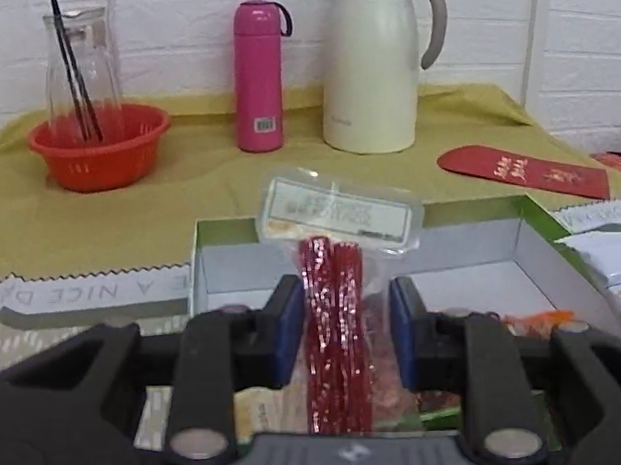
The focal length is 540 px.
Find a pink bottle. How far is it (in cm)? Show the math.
Pixel: (260, 31)
Endpoints: (263, 1), (263, 151)
Size in the image = 151 − 1 = 150 px
Real size ≈ 20.1 cm
Depth = focal length × real size / size in the image = 540 × 20.1 / 150 = 72.4 cm
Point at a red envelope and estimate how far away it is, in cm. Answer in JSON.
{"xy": [479, 161], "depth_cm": 70.0}
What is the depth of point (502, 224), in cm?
45.7
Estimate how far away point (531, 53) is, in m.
0.893
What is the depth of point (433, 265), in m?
0.453
